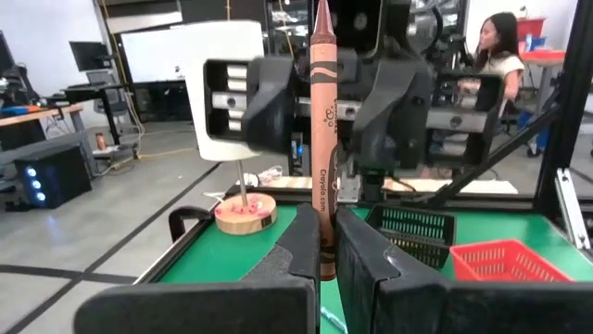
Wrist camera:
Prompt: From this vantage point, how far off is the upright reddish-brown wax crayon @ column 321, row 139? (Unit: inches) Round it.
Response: 4

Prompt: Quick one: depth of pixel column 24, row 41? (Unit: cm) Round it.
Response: 274

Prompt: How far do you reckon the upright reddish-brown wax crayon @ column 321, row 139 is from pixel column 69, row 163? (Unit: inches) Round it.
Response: 109

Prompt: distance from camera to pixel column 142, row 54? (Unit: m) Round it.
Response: 3.25

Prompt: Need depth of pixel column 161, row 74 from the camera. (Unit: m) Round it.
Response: 3.32

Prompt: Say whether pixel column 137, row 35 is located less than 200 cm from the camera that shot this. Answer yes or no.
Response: No.

